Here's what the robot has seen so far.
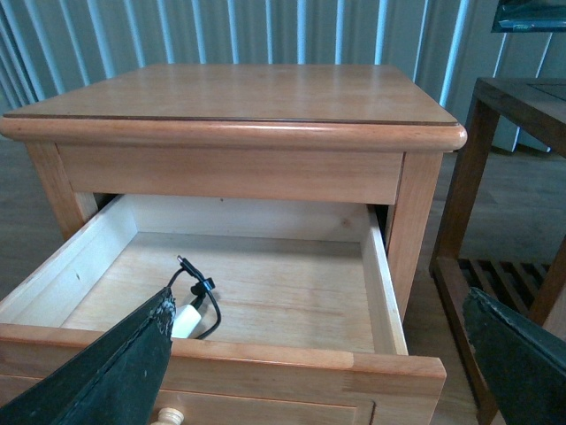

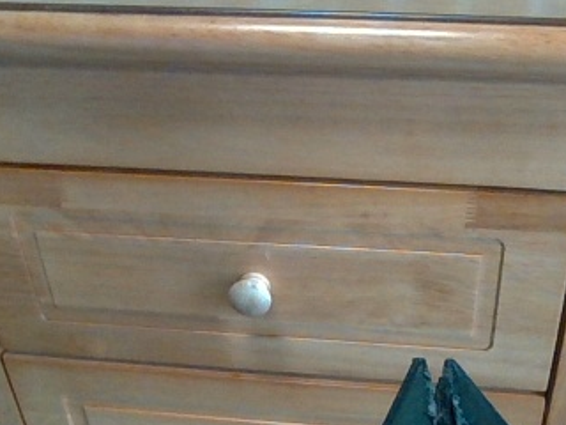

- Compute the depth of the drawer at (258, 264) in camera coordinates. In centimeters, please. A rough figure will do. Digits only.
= 43
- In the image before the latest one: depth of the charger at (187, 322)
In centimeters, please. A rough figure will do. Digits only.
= 37
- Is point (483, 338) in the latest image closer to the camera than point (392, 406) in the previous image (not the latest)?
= no
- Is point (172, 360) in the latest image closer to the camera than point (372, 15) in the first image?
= yes
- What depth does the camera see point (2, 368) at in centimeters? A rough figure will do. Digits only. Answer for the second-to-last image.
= 26
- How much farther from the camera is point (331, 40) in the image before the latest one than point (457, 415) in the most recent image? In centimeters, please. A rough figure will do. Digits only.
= 142
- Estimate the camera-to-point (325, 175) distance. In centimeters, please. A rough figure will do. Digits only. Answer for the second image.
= 39
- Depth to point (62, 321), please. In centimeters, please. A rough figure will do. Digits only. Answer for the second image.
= 49
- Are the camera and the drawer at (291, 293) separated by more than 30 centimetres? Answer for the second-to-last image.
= yes
